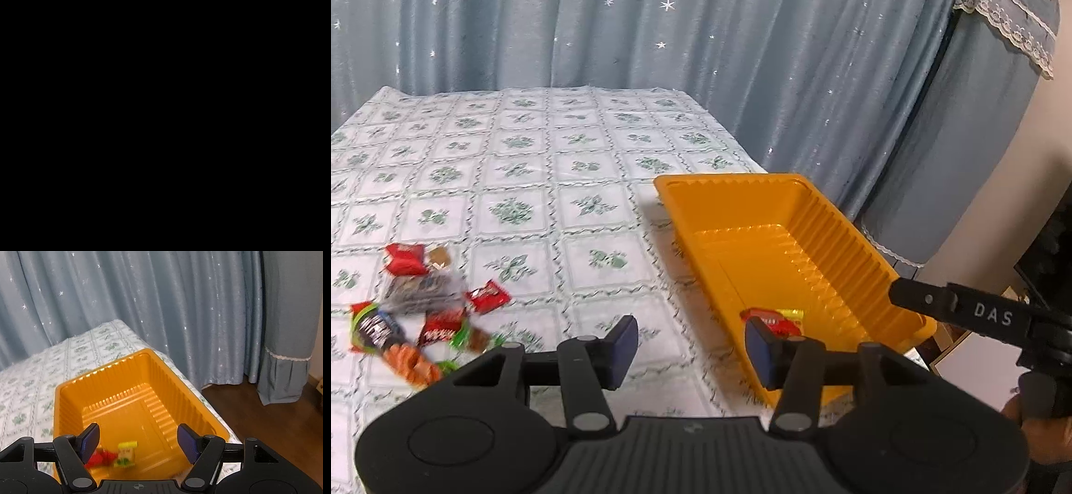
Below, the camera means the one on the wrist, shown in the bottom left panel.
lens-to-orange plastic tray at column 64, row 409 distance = 13.3 inches
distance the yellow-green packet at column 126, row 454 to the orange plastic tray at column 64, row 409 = 5.8 inches
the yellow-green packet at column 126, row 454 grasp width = 1.0 inches
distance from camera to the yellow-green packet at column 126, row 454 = 10.7 inches
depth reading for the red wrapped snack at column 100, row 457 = 10.4 inches
